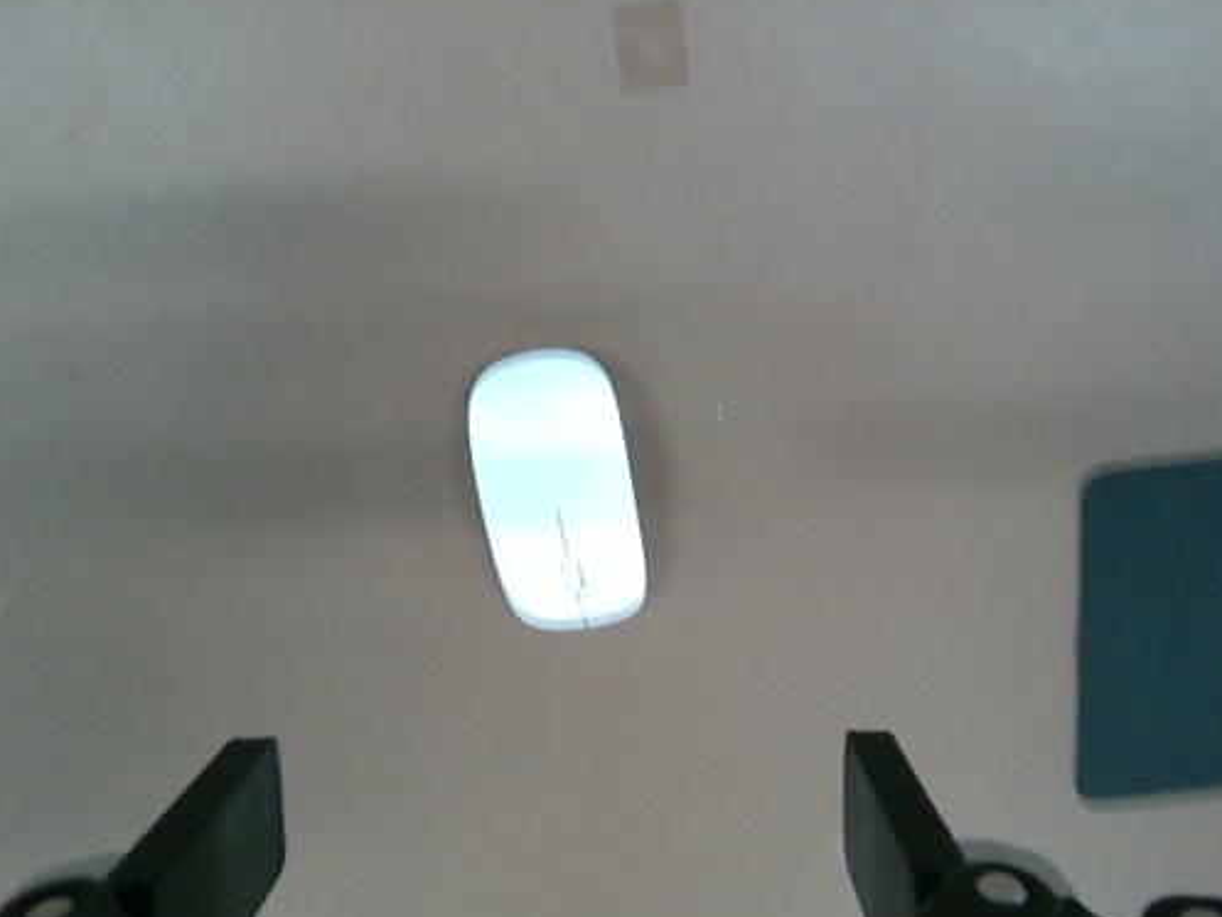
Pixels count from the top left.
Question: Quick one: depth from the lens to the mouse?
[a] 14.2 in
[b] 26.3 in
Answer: a

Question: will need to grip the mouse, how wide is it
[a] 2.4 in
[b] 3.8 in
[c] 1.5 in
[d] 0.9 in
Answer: a

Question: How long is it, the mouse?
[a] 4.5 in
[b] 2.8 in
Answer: a

